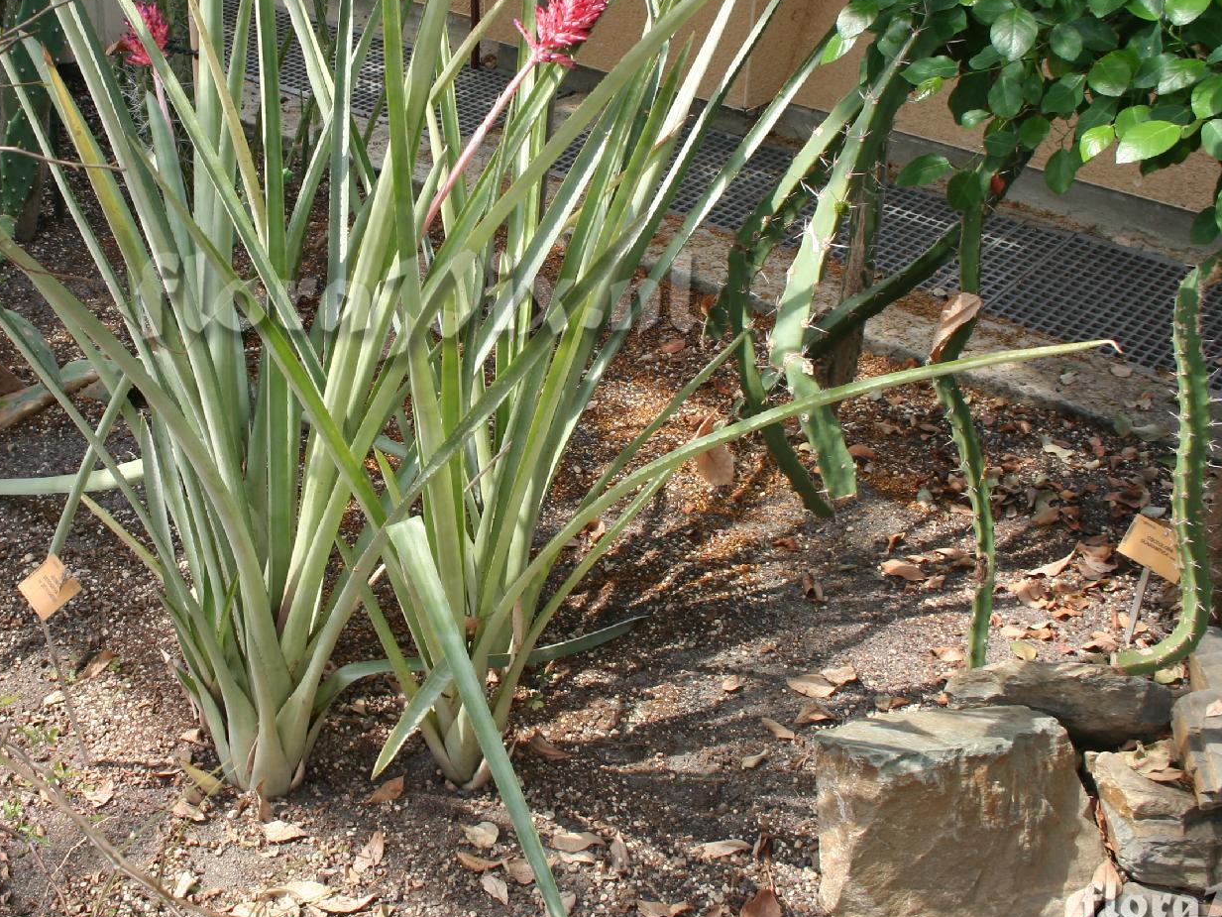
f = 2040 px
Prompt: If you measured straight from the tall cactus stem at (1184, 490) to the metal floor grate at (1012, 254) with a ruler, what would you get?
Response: 5.6 ft

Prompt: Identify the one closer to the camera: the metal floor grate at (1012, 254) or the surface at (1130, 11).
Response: the surface at (1130, 11)

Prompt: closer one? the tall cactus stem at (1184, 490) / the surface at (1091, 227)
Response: the tall cactus stem at (1184, 490)

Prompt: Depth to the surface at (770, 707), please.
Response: 8.8 ft

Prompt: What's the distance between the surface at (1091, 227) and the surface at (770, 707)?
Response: 6.0 ft

